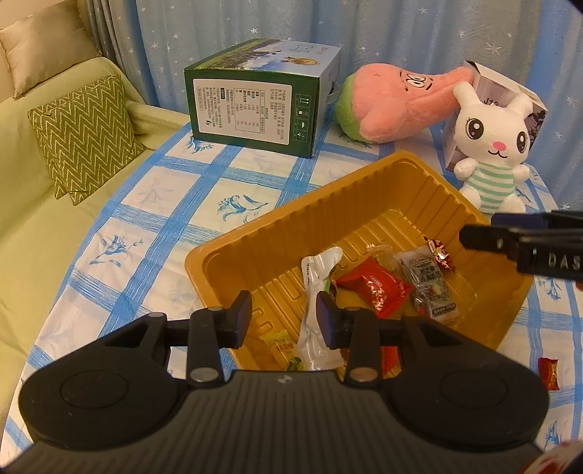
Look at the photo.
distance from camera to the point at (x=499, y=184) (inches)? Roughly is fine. 11 inches
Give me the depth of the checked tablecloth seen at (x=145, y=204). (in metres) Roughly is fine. 0.33 metres
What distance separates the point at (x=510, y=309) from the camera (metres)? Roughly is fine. 0.17 metres
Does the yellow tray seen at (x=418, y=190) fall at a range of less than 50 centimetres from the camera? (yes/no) yes
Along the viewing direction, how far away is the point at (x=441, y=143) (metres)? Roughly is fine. 0.46 metres
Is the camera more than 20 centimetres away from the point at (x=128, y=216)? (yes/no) yes
